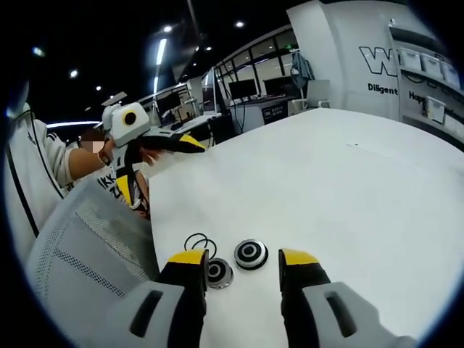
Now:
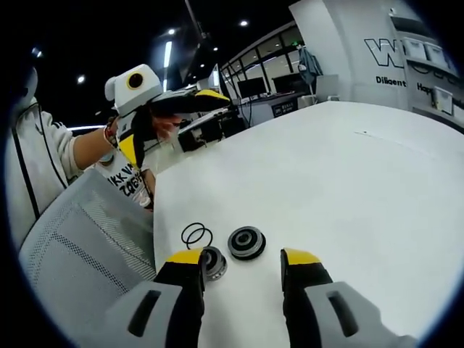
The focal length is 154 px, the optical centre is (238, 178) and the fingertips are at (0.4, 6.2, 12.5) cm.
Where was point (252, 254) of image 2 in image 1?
[256, 265]
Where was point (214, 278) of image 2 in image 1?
[222, 287]
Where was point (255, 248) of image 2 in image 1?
[260, 259]
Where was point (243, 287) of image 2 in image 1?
[250, 294]
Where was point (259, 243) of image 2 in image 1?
[263, 255]
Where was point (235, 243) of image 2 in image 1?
[242, 255]
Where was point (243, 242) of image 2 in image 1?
[248, 254]
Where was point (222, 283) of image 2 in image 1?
[229, 291]
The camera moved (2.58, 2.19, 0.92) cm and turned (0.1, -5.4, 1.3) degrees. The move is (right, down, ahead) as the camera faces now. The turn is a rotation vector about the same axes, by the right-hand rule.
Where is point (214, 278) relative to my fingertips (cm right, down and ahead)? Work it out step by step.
Same point in image 1: (222, 287)
Lens distortion: too large to triangulate
Depth by eye ≈ 14.5 cm
Right of the camera ≈ -2.7 cm
Down from the camera ≈ 11.3 cm
From the fingertips = (right, down, depth) − fingertips = (-2.7, 11.3, 14.5) − (0.4, 6.2, 12.5) = (-3.1, 5.1, 2.0) cm
Would the fingertips close on that exact spot? no
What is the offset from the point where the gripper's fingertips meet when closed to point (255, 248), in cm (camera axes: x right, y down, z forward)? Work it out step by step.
Same point in image 1: (260, 259)
Lens distortion: noticeable, but triangulation still works here
Corrected for the turn = (260, 259) rotated by (-0.1, 5.4, -1.3) degrees = (277, 260)
Parallax in x = 277 − 255 = 22 px
Pixels from centre = 277 − 238 = 39 px
Depth = (focal length × move right − pixels from centre × move ahead) / parallax = (154 × 2.58 − 39 × 0.92) / 22 = (397.32 − 35.88) / 22 = 361.44 / 22 = 16.4 cm
Right of the camera ≈ 2.0 cm
Down from the camera ≈ 8.1 cm
From the fingertips = (right, down, depth) − fingertips = (2.0, 8.1, 16.4) − (0.4, 6.2, 12.5) = (1.6, 1.9, 3.9) cm
Would the fingertips close on that exact spot? no
